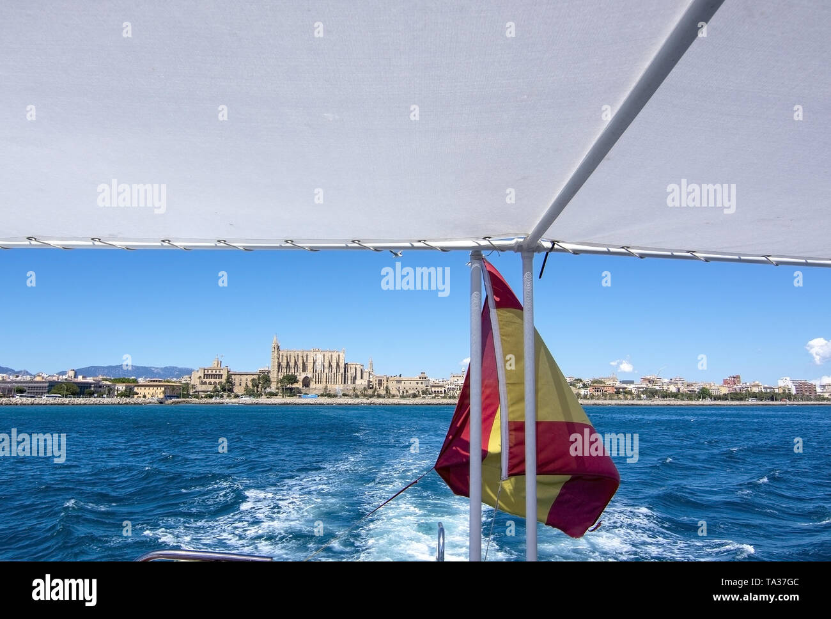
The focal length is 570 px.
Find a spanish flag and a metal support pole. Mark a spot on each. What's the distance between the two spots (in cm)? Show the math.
Spanish flag: at (505, 430), depth ≈ 215.3 cm
Metal support pole: at (529, 400), depth ≈ 205.6 cm
Gap across the image ≈ 14.5 cm
Depth gap = 215.3 - 205.6 = 9.7 cm
Straight-line distance = sqrt(gap across the image^2 + depth gap^2) = sqrt(14.5^2 + 9.7^2) = 17.4 cm
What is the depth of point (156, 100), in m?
1.341
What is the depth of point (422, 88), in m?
1.291
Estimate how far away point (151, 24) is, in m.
1.143
